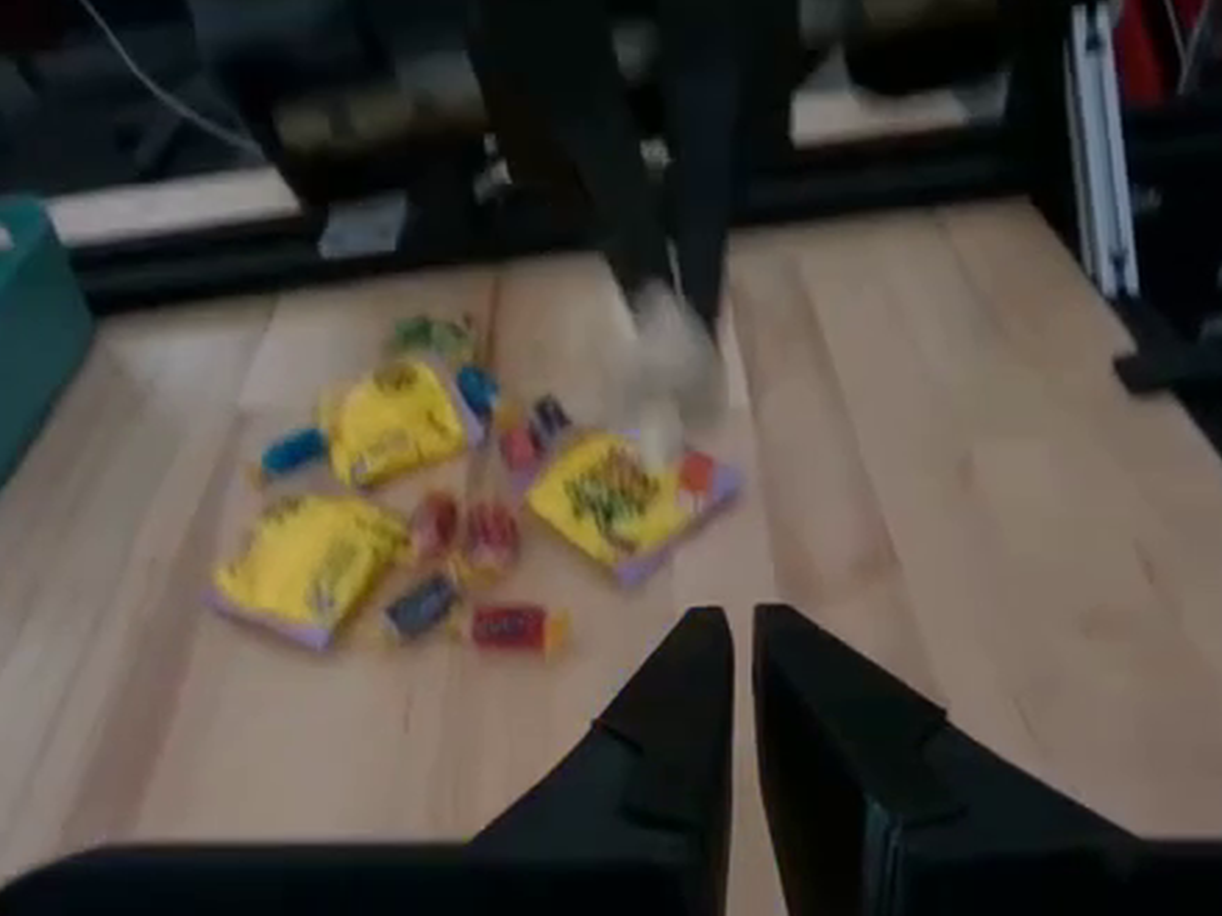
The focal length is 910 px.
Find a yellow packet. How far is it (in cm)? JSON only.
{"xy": [327, 538], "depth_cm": 39.7}
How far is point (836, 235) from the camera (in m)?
0.551
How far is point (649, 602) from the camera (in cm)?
37.0
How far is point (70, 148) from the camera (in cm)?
287.9
